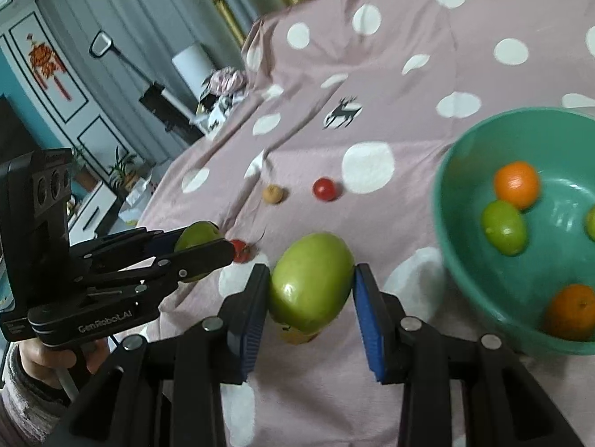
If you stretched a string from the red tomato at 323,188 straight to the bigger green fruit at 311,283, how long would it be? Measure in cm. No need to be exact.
Looks like 23 cm.

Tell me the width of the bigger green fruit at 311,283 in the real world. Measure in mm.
I'd say 32 mm.

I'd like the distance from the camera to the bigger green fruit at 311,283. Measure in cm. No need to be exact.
Depth: 10 cm.

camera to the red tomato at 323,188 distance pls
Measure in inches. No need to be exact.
13 in from the camera.

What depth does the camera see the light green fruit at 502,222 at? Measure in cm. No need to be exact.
18 cm, roughly.

